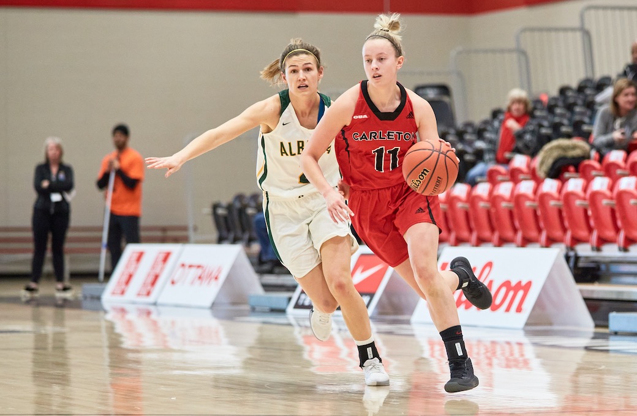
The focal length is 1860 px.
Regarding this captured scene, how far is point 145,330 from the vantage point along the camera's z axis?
16031mm

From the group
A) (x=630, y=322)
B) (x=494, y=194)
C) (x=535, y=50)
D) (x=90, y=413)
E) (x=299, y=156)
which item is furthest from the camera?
(x=535, y=50)

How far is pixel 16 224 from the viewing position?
3525 cm

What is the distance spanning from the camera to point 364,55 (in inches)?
364

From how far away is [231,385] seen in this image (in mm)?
9641

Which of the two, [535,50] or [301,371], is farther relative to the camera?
[535,50]

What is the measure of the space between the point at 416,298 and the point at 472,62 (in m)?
20.1

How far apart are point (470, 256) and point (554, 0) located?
19.3 m

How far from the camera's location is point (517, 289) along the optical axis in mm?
15359

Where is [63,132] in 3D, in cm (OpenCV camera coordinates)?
(-493, -146, 3587)

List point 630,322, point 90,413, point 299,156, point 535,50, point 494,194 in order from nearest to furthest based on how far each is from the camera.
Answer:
1. point 90,413
2. point 299,156
3. point 630,322
4. point 494,194
5. point 535,50

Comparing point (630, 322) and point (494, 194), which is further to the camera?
point (494, 194)

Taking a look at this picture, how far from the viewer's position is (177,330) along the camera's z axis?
1599cm

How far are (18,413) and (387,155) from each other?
7.89ft

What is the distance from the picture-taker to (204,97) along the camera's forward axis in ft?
123

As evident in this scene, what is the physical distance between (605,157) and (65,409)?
1033cm

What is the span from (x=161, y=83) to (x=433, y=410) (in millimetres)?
29508

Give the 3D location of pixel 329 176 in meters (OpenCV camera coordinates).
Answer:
(0.06, -0.17, 10.23)

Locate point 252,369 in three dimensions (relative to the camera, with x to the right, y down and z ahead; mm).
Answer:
(-389, 949, 10875)

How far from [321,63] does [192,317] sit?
8945 millimetres

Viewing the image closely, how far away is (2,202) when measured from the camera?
3516cm

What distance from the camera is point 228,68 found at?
124 ft

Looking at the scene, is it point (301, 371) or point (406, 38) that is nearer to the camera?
point (301, 371)
